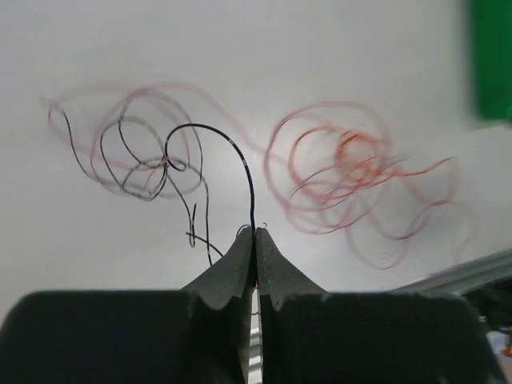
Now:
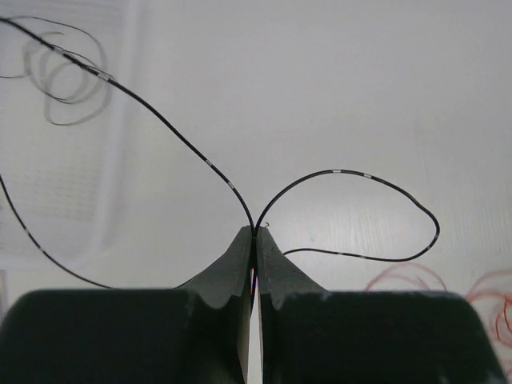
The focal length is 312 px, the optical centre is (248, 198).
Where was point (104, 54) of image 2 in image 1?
out of view
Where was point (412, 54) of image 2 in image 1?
out of view
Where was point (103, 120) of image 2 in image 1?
out of view
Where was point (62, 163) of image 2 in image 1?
out of view
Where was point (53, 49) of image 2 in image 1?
out of view
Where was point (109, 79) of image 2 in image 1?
out of view
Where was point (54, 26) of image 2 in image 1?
out of view
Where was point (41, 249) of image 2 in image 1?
out of view
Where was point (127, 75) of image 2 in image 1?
out of view
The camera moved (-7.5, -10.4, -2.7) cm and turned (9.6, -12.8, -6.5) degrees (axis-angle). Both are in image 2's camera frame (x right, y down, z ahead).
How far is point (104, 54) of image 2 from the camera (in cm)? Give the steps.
Same point in image 1: out of view, so can't triangulate
Estimated depth ≈ 43.7 cm
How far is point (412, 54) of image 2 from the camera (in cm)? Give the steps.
Same point in image 1: out of view, so can't triangulate
Estimated depth ≈ 42.8 cm
